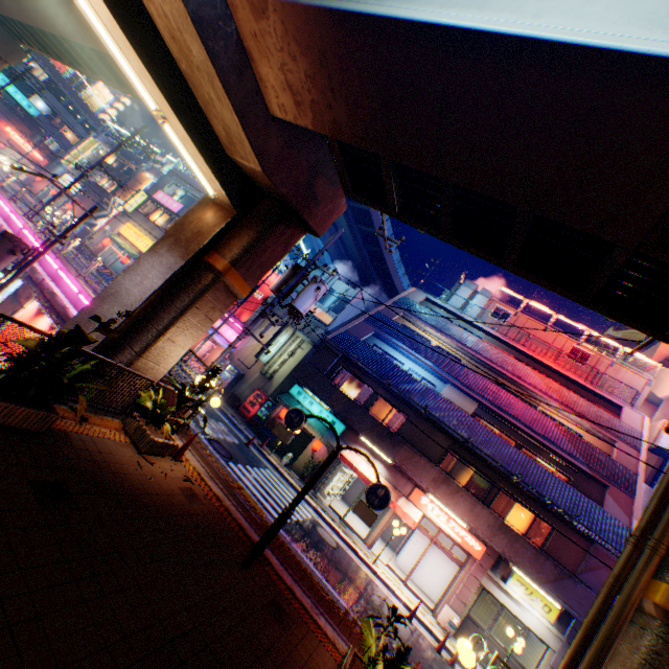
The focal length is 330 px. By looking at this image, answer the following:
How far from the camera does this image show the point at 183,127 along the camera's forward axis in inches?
296

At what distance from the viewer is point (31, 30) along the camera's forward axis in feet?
64.7

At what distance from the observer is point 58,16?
1145cm

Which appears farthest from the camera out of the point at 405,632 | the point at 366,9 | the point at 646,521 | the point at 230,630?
the point at 405,632

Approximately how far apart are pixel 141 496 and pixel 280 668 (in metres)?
3.83

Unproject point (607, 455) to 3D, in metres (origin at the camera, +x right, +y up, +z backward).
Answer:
(15.05, -6.65, -18.42)

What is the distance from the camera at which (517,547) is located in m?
15.0

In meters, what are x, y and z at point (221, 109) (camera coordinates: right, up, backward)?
(-2.39, 4.74, -7.04)

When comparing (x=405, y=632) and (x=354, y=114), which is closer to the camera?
(x=354, y=114)

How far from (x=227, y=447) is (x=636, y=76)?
624 inches

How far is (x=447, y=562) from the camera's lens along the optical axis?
1881 cm

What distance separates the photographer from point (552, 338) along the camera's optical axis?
2550 cm

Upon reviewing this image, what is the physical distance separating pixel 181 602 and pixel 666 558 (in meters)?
7.54

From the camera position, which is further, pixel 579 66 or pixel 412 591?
pixel 412 591

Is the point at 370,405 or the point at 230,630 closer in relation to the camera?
the point at 230,630

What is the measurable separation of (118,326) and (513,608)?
19.4 metres

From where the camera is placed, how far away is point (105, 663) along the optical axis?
358 centimetres

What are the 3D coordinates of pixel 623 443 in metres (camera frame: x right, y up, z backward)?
(16.63, -6.29, -19.25)

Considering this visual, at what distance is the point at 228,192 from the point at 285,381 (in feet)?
55.9

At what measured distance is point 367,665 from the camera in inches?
242

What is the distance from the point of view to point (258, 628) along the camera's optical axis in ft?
19.0

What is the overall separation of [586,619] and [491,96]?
8108 mm

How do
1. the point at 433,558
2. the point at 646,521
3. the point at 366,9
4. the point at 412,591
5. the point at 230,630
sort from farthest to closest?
1. the point at 433,558
2. the point at 412,591
3. the point at 646,521
4. the point at 230,630
5. the point at 366,9
